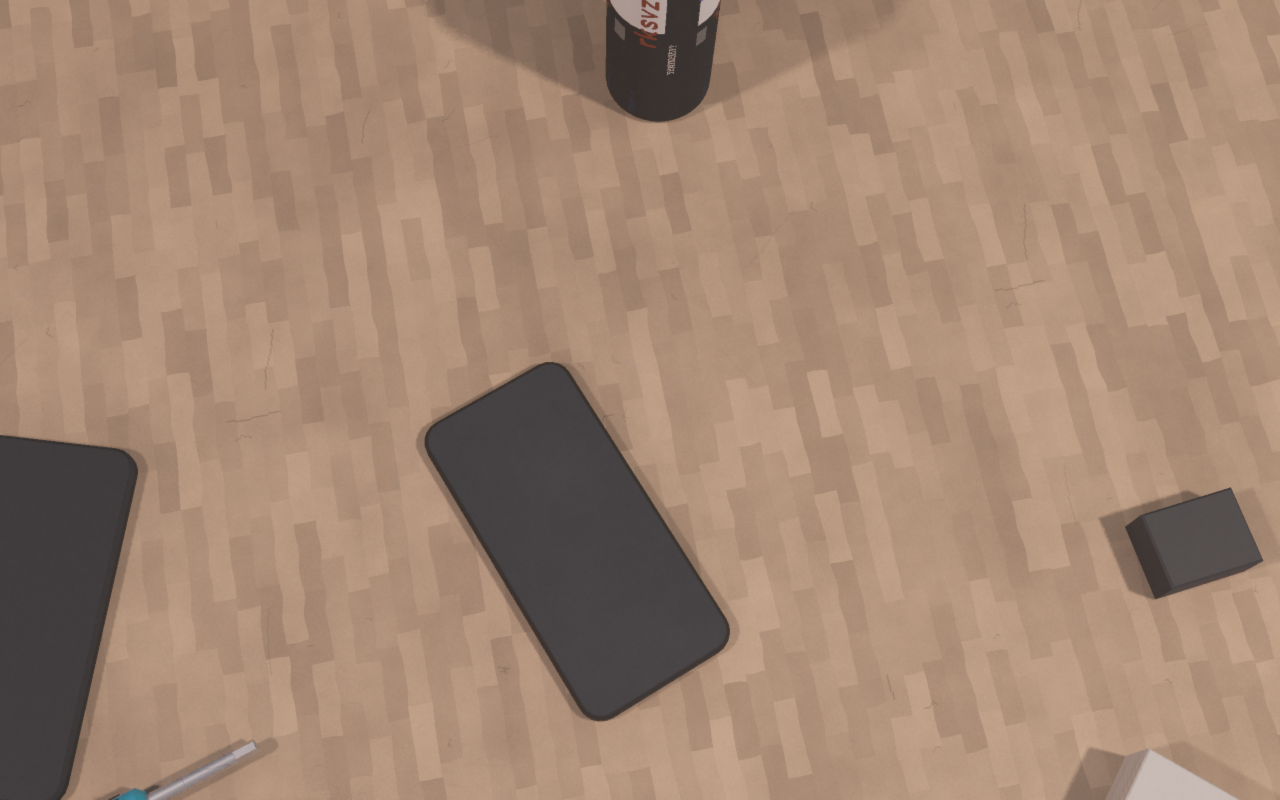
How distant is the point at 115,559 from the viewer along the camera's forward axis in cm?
70.2

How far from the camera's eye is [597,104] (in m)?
0.79

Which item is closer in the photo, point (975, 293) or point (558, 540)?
point (558, 540)

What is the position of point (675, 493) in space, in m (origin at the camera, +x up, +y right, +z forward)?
(-0.043, 0.016, 0.726)

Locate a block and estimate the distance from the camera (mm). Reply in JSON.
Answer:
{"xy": [1193, 543], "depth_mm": 700}

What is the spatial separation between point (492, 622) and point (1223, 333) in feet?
1.24

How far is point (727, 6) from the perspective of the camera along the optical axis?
81.0 centimetres

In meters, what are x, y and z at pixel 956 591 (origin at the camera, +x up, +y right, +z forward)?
(-0.088, 0.145, 0.715)

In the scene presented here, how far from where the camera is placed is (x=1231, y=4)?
2.686 ft

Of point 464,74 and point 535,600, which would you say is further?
point 464,74

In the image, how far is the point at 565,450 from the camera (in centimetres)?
72.2

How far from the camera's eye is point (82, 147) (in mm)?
774

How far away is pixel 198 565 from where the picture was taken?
0.71 m

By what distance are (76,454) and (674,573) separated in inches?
10.98

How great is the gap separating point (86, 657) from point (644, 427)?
0.884 feet

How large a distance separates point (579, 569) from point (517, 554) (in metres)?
0.03

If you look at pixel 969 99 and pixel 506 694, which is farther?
pixel 969 99

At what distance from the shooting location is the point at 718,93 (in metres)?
0.79
